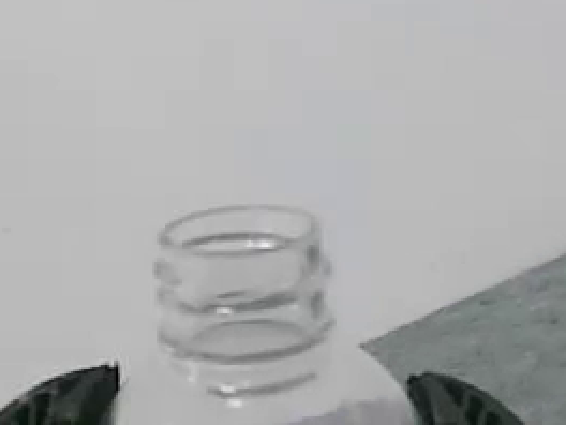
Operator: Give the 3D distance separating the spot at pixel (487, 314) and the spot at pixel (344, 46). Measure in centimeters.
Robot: About 16.8 centimeters
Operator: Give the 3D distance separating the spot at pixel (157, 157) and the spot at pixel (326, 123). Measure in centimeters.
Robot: About 9.2 centimeters
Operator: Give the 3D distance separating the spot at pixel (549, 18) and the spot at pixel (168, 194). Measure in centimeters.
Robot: About 24.2 centimeters
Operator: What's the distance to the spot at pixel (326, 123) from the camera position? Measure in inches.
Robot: About 19.9 inches
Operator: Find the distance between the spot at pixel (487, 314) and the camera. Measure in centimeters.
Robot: About 53.5 centimeters
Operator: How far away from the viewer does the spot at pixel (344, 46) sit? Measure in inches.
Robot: About 19.9 inches
